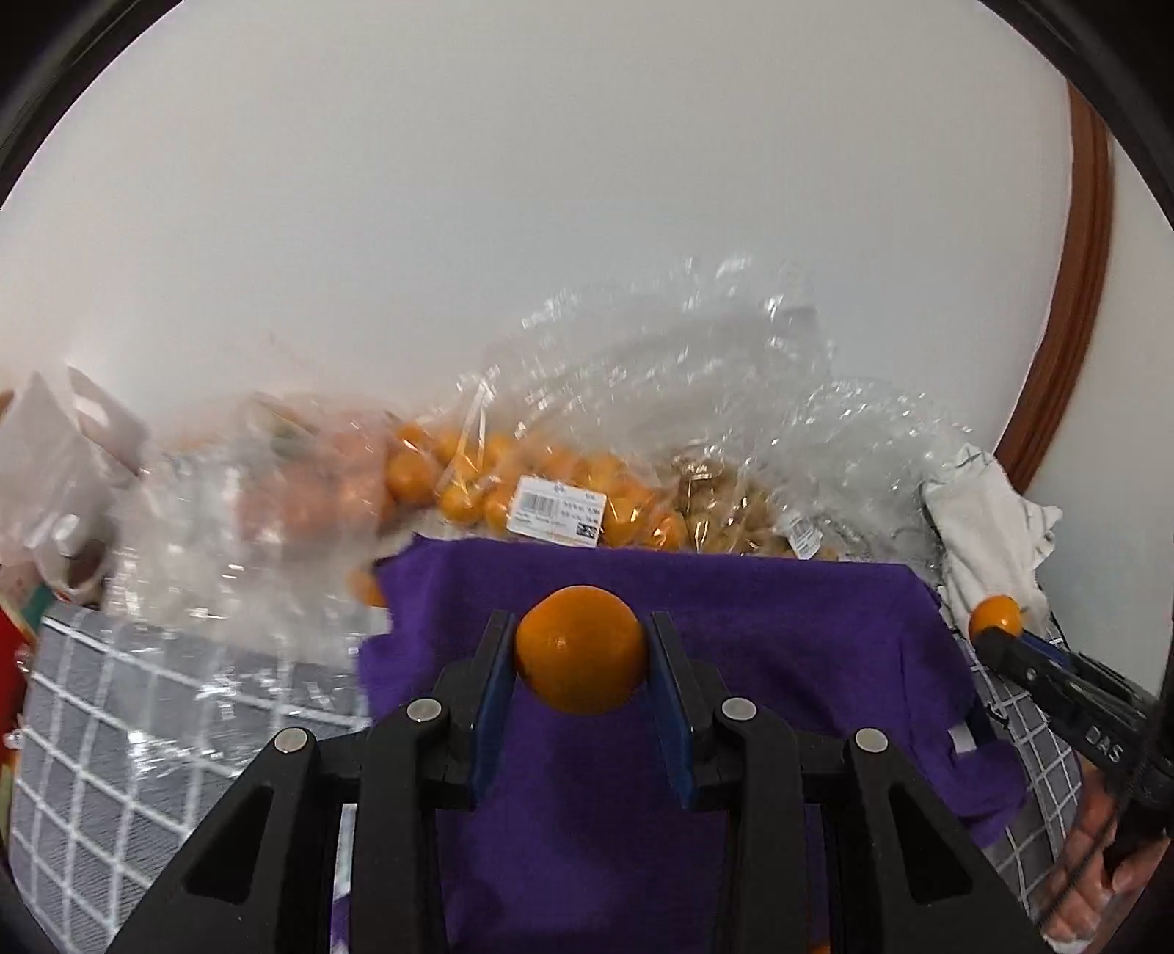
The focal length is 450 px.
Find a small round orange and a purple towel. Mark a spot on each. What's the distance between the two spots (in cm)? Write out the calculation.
Small round orange: pixel (413, 475), depth ≈ 29.2 cm
Purple towel: pixel (580, 853), depth ≈ 14.6 cm
Offset across the image ≈ 20.0 cm
Depth offset = 29.2 - 14.6 = 14.6 cm
Straight-line distance = sqrt(offset across the image^2 + depth offset^2) = sqrt(20.0^2 + 14.6^2) = 24.8 cm
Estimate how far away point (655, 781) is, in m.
0.177
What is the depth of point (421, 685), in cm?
16.4
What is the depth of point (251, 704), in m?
0.161
